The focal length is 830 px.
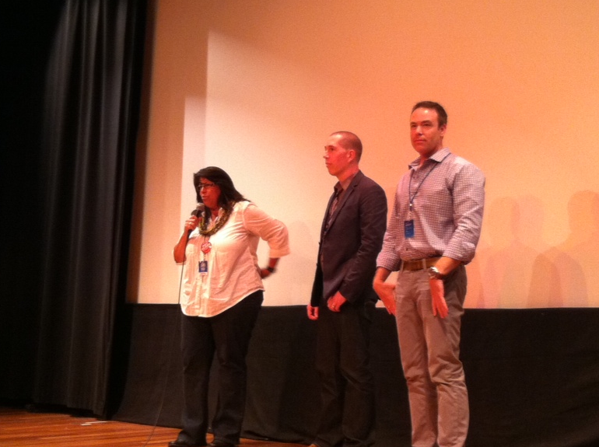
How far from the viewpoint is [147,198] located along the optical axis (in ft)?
18.8

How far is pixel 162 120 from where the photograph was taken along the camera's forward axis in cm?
569

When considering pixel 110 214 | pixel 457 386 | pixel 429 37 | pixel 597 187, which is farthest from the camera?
pixel 110 214

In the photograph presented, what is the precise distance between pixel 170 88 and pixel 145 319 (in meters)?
1.56

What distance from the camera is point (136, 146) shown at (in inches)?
228

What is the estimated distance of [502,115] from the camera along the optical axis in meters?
3.91

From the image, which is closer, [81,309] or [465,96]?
[465,96]

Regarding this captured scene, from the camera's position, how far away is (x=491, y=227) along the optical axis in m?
3.90

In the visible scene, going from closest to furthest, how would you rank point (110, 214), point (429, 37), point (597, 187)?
point (597, 187), point (429, 37), point (110, 214)

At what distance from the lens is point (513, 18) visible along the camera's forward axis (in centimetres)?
392

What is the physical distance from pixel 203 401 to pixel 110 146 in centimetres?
221

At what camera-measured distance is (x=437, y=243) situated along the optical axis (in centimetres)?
306

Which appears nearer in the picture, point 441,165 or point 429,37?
point 441,165

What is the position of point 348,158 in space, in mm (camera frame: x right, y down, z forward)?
(219, -295, 3744)

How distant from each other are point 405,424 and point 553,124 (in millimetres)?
1553

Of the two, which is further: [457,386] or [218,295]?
[218,295]

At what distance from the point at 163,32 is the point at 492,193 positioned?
114 inches

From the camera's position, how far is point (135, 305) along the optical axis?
18.3 feet

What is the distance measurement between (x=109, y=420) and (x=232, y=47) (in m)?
2.50

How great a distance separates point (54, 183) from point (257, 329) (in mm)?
2196

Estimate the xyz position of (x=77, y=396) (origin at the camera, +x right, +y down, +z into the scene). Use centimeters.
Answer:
(-147, 114, 563)

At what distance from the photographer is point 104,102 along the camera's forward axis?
5805 millimetres

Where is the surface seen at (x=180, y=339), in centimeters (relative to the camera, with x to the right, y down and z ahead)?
(-73, 71, 518)
